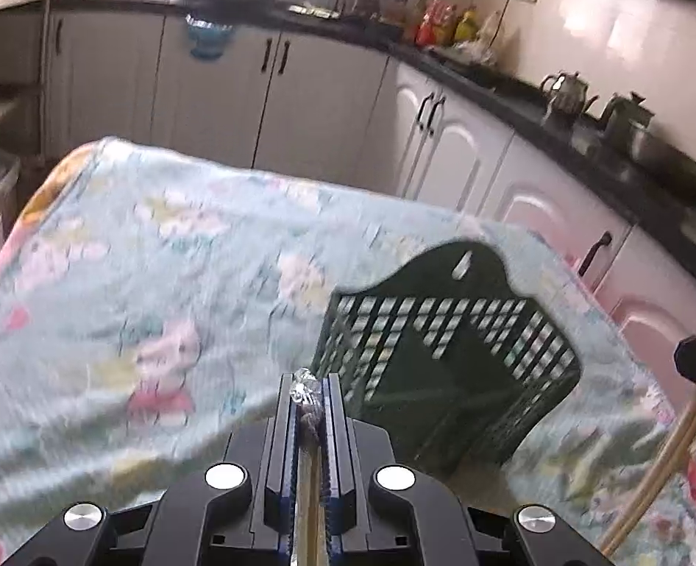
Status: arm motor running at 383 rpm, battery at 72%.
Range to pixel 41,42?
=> It's 1.135 metres away.
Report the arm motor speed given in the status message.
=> The arm motor is running at 383 rpm.
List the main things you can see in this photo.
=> There is a dark plastic basket on a patterned cloth, a gripper, pale cupboards, and a dark counter with a metal kettle and other kitchen items.
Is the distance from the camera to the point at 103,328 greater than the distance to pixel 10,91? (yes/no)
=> No
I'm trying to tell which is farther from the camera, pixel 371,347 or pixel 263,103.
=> Pixel 263,103 is farther.
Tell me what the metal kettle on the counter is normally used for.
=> It is normally used for heating or pouring hot water or tea.
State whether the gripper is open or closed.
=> Nearly closed, gripping something thin.
